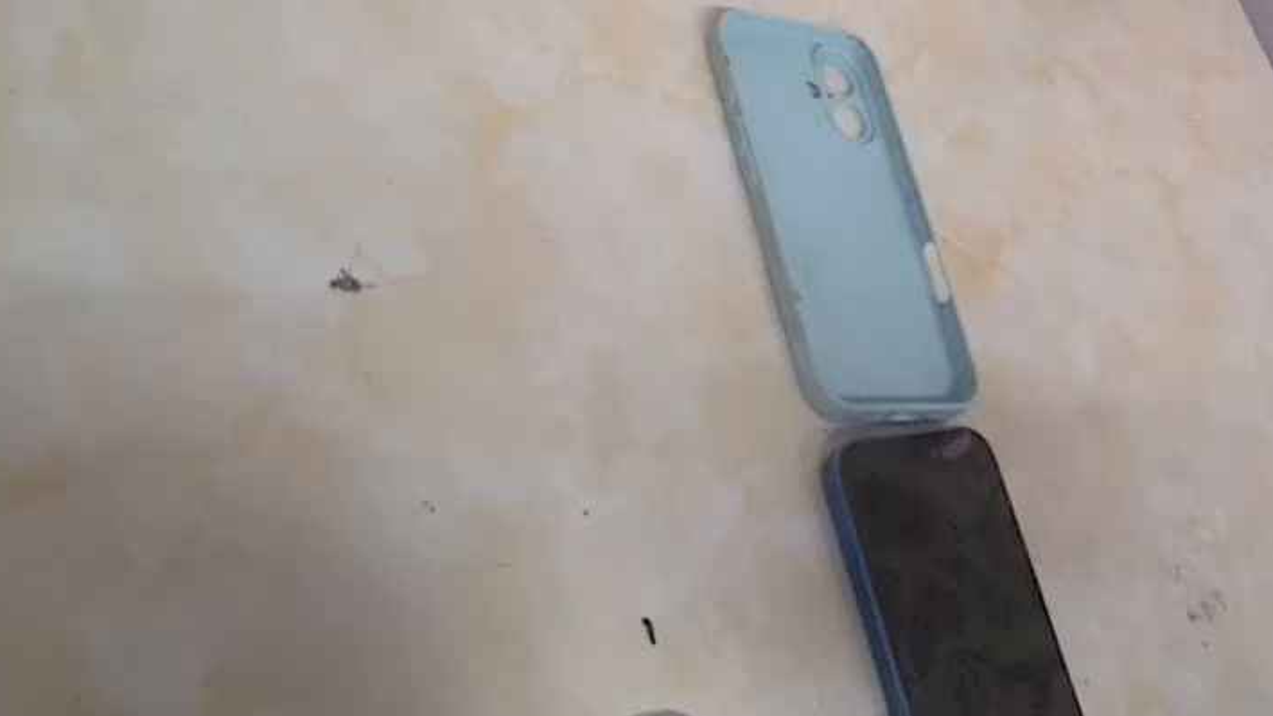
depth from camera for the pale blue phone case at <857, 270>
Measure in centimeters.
43 cm
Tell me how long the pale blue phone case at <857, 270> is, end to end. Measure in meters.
0.15 m
